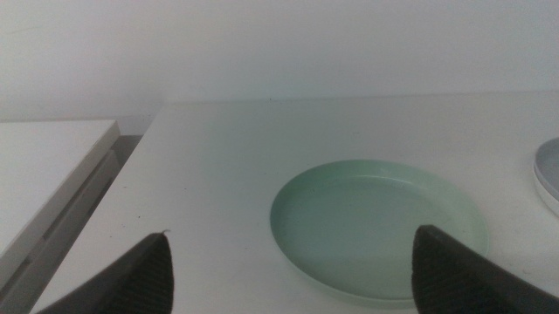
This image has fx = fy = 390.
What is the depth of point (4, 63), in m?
0.60
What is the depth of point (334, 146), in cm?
50.6
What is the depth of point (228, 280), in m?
0.33
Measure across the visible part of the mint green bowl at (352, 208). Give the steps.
Actual span ≈ 18.7 cm
Edges: (272, 234), (486, 234)
Apparent span = 486 - 272 = 214 px
